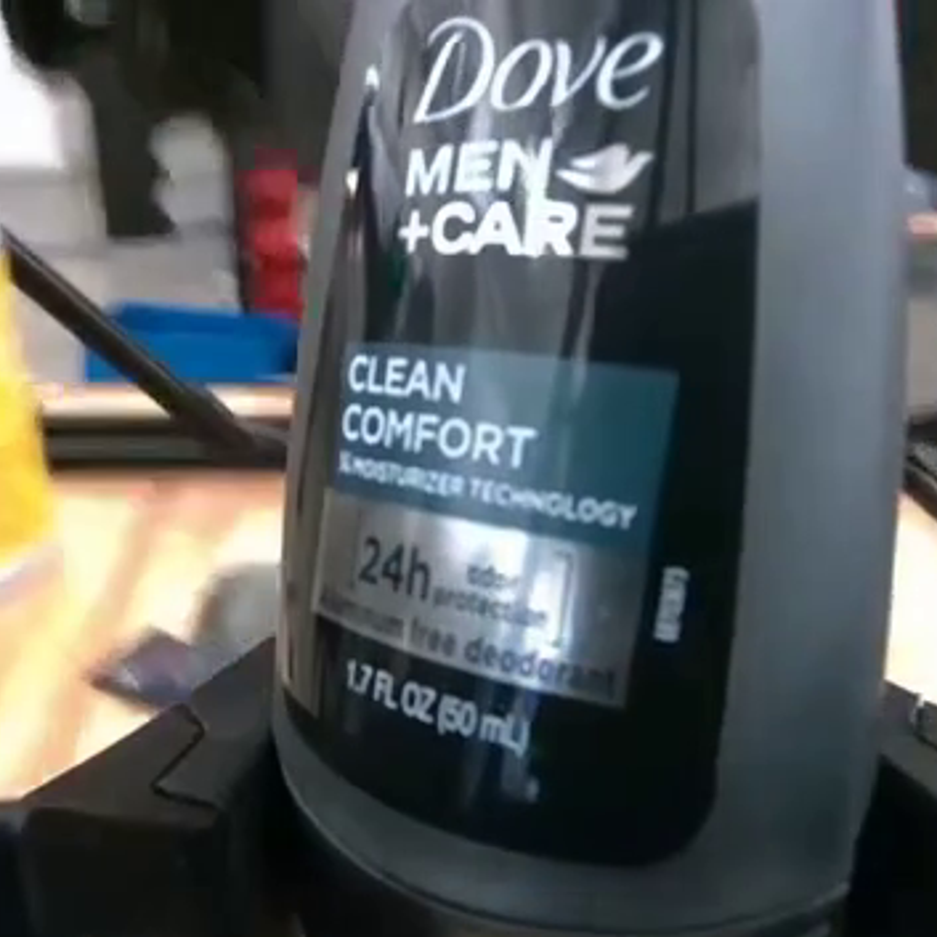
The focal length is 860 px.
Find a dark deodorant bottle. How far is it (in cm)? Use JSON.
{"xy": [598, 420], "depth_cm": 5.8}
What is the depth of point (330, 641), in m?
0.067
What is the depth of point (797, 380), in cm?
5.7
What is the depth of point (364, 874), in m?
0.064
